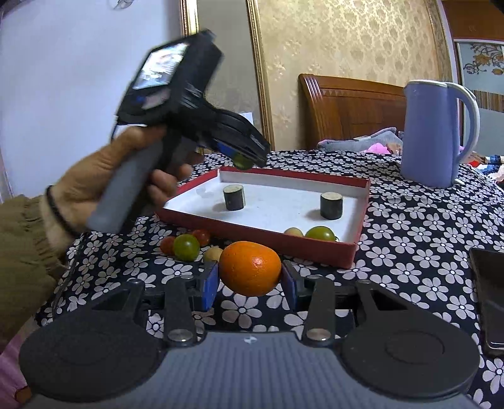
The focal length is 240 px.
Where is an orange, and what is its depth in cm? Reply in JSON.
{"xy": [249, 267], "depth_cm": 12.1}
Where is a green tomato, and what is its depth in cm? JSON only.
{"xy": [186, 244], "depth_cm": 27.2}
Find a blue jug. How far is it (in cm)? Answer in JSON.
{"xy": [431, 159], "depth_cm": 37.8}
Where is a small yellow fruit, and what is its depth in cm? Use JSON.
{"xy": [294, 232], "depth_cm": 26.1}
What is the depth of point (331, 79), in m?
1.23
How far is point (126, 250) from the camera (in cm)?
29.5
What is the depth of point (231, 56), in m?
1.02
